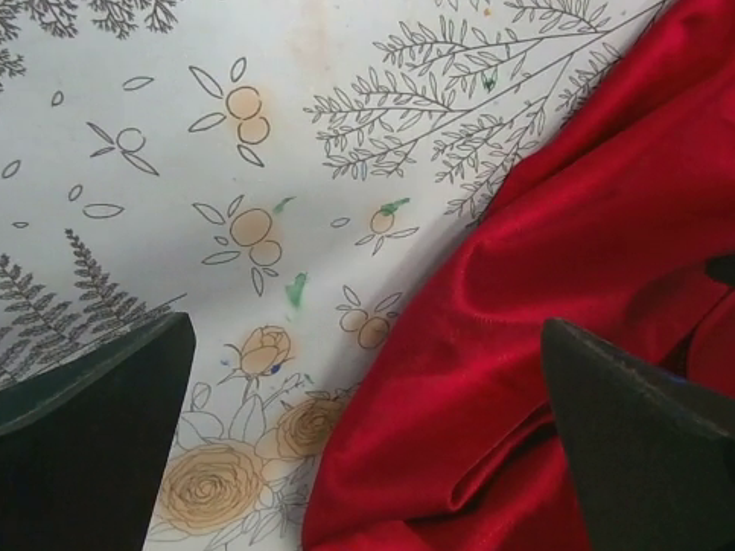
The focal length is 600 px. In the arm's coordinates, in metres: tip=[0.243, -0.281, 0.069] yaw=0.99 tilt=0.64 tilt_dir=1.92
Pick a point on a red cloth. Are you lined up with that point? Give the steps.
Red cloth: pixel (722, 142)
Going straight down, the gripper lands at: (303, 262)
Gap right in the image ≈ 0.176 m
Gap up in the image ≈ 0.027 m
Image right, in the arm's axes = (cos(yaw), sin(yaw)) = (cos(0.99), sin(0.99)) = (0.549, 0.836)
Image up, in the arm's axes = (-sin(yaw), cos(yaw)) = (-0.836, 0.549)
Move = gap right × image right + gap up × image up = 0.176 × (0.549, 0.836) + 0.027 × (-0.836, 0.549) = (0.074, 0.162) m
Goal = tip + move = (0.243, -0.281) + (0.074, 0.162) = (0.317, -0.119) m
Length of the move = √(0.074² + 0.162²) = 0.178 m
Lined up (within 0.02 m)? 0.178 ≥ 0.02, so no
